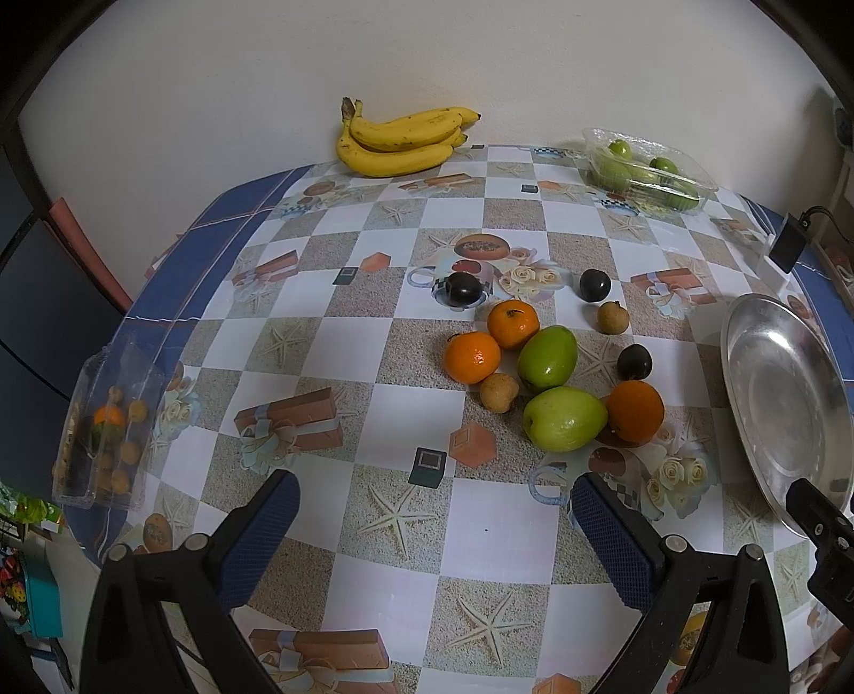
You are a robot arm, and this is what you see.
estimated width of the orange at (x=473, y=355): 3.7 cm
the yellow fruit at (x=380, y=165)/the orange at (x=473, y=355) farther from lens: The yellow fruit
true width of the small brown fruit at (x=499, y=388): 2.3 cm
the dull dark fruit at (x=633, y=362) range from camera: 19.9 cm
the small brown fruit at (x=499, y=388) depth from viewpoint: 19.8 cm
